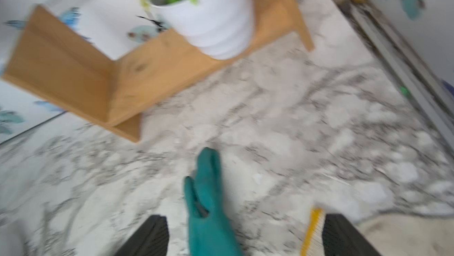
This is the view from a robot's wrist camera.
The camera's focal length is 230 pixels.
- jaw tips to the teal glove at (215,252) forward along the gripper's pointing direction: 10.7 centimetres
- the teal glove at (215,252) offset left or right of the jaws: left 2.9 centimetres
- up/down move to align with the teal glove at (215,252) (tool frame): down 18.8 centimetres
